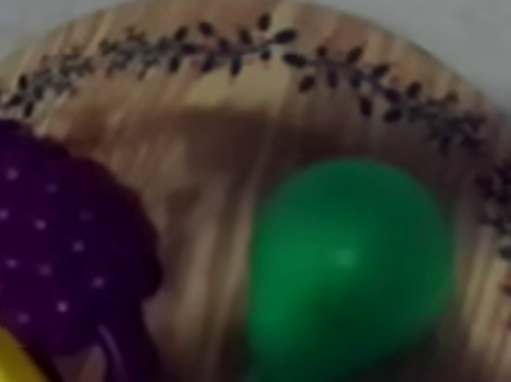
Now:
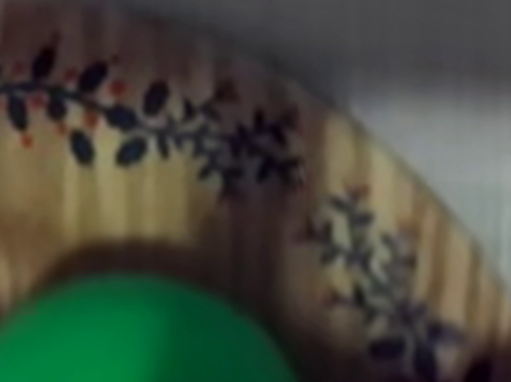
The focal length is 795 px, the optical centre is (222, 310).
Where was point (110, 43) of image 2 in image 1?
[395, 55]
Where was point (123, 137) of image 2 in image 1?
[390, 106]
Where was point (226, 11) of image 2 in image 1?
[457, 59]
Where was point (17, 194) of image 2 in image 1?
[319, 122]
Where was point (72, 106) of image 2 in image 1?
[365, 83]
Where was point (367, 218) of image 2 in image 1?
out of view
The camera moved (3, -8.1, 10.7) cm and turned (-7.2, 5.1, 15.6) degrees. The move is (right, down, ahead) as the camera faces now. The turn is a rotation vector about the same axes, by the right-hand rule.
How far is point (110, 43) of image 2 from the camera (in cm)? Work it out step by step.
In image 1: (395, 55)
Lens distortion: too large to triangulate
Depth by eye ≈ 15.1 cm
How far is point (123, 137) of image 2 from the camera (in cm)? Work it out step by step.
In image 1: (390, 106)
Lens distortion: too large to triangulate
Depth by eye ≈ 15.5 cm
